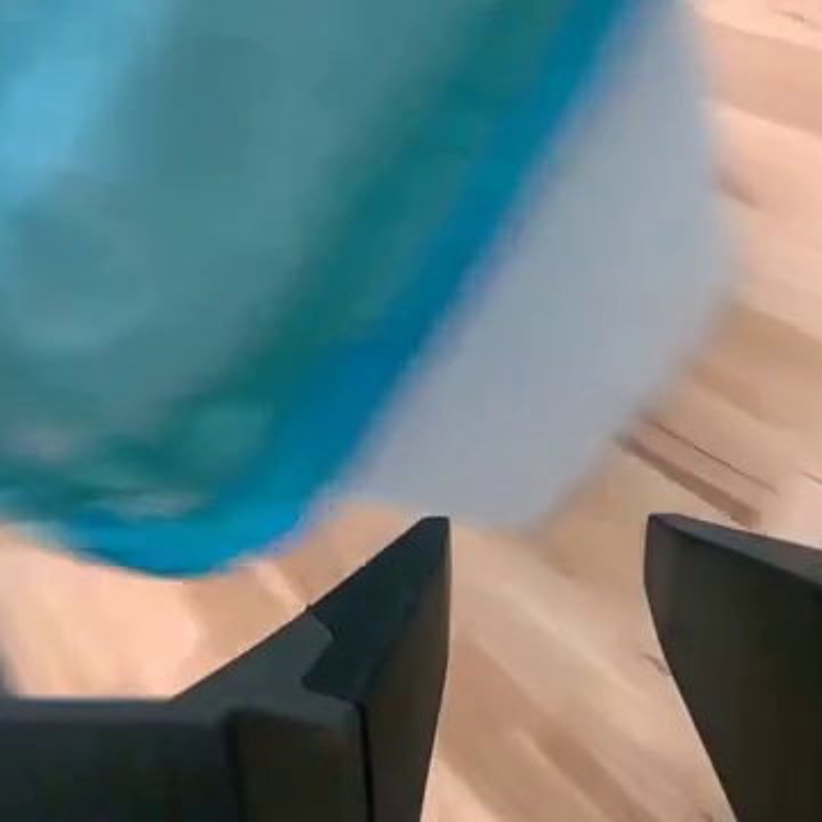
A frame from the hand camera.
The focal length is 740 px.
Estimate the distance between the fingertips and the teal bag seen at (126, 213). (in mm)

93 mm.

